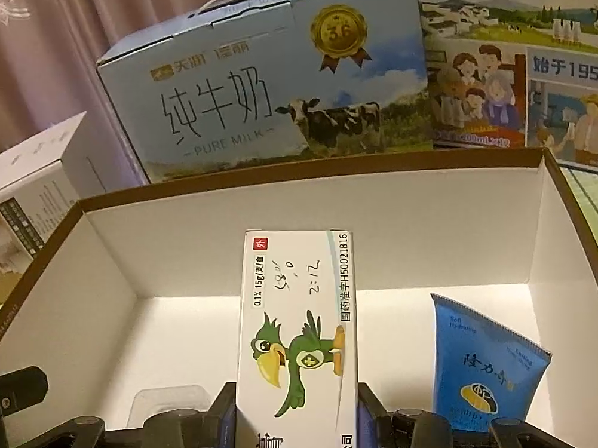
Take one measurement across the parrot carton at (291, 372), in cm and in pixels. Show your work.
True span ≈ 3.4 cm
Edge pixels: (238, 372), (356, 373)
Span in pixels = √((356 − 238)² + (373 − 372)²) = 118 px
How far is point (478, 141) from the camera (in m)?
0.424
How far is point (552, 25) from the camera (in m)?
0.293
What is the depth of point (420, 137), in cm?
39.5
